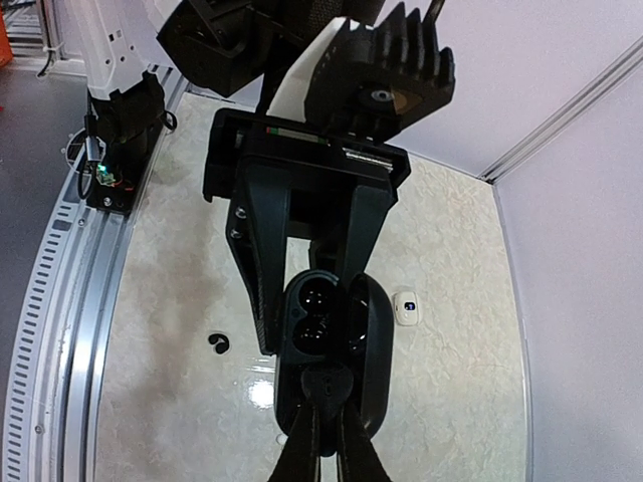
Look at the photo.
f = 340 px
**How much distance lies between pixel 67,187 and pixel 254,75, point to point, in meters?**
0.362 m

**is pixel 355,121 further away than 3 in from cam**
yes

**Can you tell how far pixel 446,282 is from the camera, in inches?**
22.6 in

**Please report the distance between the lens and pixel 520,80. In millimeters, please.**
538 mm

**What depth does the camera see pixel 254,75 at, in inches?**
8.8 in

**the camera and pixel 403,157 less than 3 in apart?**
no

